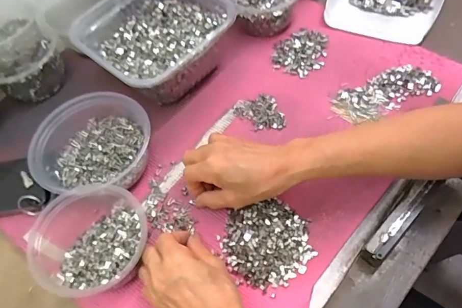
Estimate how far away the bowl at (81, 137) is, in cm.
45.4
